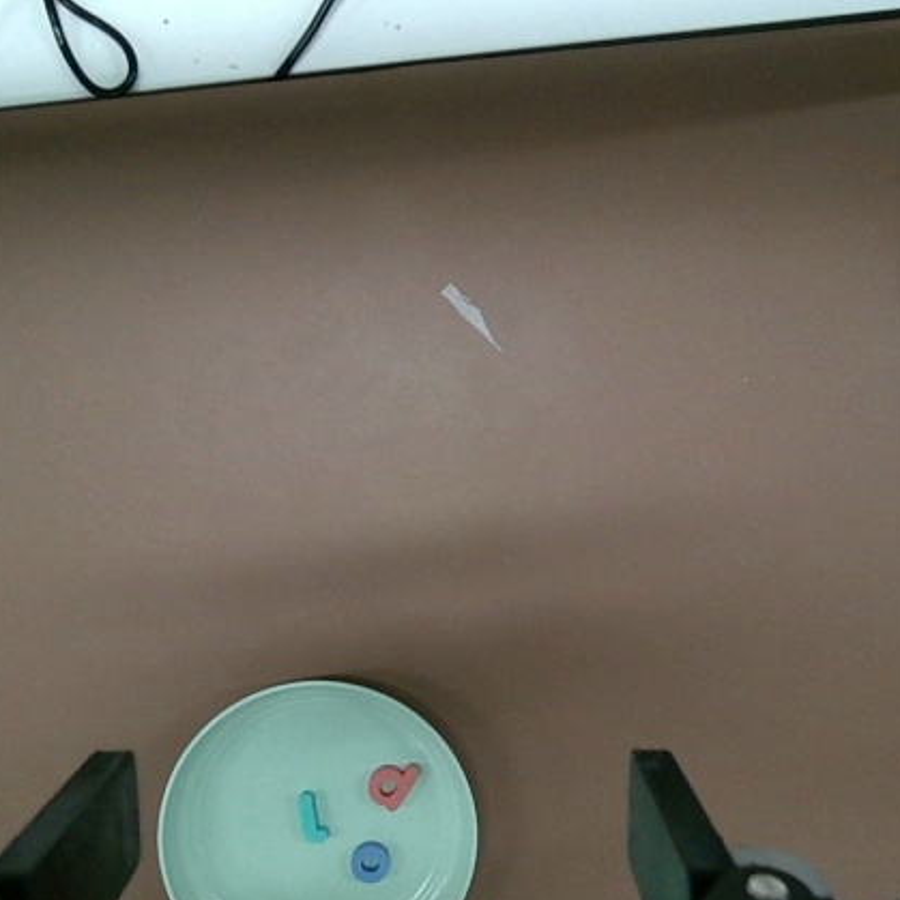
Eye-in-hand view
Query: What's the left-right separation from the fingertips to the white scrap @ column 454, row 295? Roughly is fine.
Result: 0.02 m right
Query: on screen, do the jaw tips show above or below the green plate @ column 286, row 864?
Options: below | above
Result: above
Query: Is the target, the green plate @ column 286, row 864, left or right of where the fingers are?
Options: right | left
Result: left
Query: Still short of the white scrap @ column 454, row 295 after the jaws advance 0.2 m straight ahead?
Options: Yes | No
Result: Yes
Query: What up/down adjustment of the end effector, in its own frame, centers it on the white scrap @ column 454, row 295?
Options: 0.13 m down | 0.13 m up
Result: 0.13 m up
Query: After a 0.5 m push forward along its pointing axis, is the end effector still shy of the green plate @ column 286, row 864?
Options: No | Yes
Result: No
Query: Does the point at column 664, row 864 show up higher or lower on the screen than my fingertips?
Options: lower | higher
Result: lower
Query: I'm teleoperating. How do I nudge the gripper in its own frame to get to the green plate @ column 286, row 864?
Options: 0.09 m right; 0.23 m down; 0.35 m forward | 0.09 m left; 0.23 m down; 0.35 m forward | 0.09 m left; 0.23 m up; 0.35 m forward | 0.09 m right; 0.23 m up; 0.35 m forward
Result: 0.09 m left; 0.23 m down; 0.35 m forward
